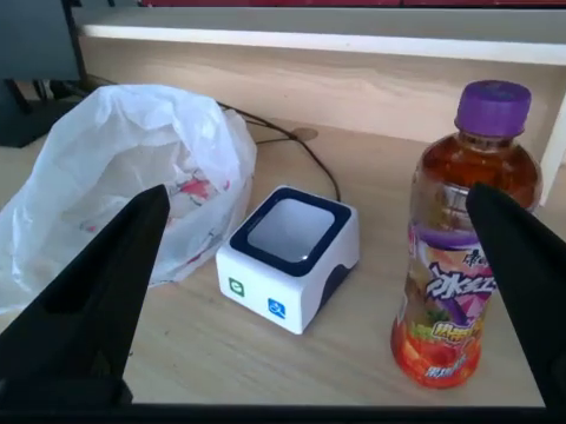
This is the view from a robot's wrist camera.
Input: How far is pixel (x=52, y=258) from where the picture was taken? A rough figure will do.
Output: 44 cm
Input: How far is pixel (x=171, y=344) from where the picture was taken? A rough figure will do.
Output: 35 cm
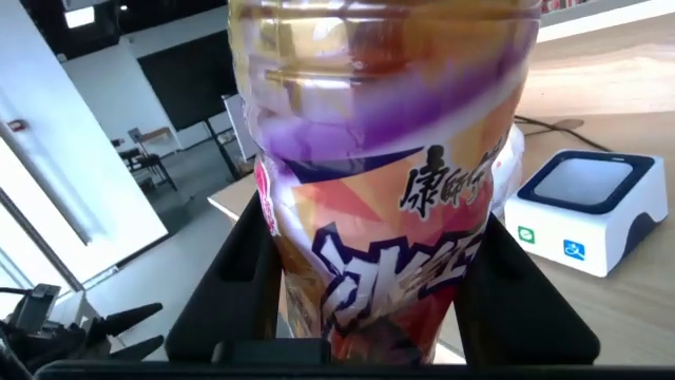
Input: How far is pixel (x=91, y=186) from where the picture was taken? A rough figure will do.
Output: 311 cm
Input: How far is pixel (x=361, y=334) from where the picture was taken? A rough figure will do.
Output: 9 cm
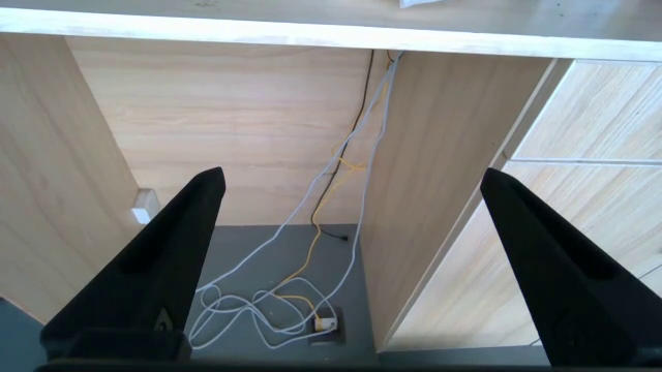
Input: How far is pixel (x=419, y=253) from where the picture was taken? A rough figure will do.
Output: 68 cm
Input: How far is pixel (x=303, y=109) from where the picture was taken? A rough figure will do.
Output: 89 cm
